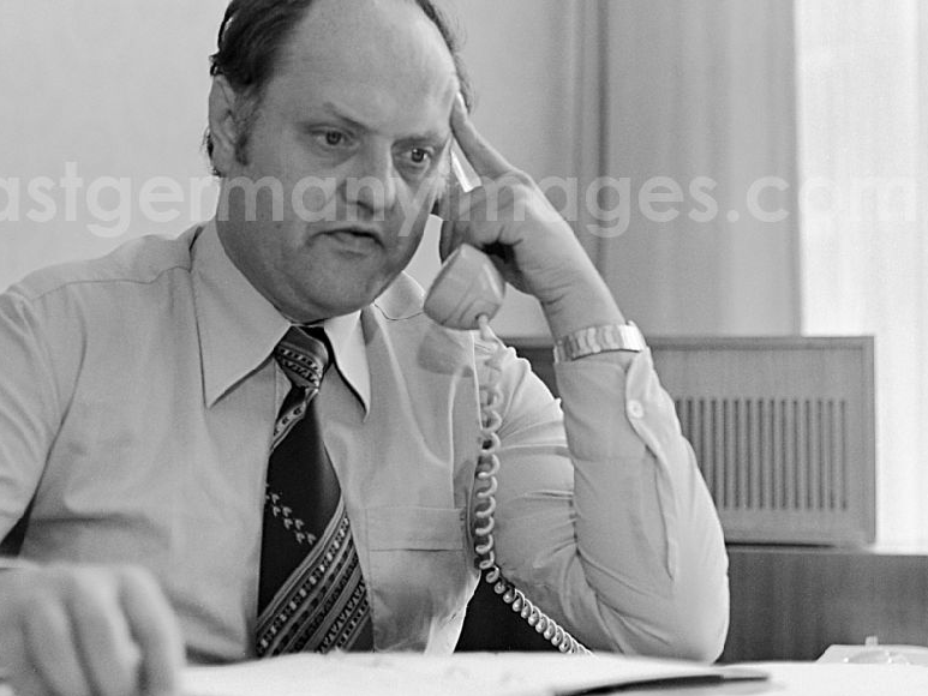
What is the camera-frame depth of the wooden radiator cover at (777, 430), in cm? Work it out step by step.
Edge pixels: (655, 368), (874, 368)
Physical size parallel to the image plane ~ 30.6 cm
Apparent size = 874 - 655 = 219 px
Focal length ~ 1580 px
Depth = focal length * physical size / apparent size = 1580 * 30.6 / 219 = 220.8 cm
